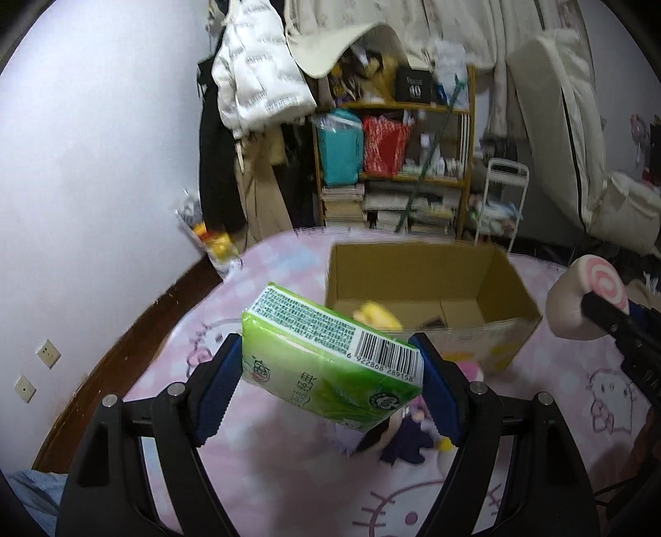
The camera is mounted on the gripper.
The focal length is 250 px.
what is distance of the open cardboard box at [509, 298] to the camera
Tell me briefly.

Close to 27.9 centimetres.

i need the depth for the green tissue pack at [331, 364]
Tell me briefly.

The camera is 8.7 centimetres from the green tissue pack at [331, 364].

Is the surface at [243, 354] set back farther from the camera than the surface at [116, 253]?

nope

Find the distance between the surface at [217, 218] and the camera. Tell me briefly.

I'd estimate 102.1 centimetres.

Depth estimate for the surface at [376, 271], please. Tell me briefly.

Depth: 35.3 centimetres.

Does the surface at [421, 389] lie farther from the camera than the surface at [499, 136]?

nope

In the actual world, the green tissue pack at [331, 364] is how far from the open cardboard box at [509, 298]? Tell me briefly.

They're about 30.9 centimetres apart.

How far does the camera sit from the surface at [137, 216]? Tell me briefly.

The camera is 84.5 centimetres from the surface at [137, 216].

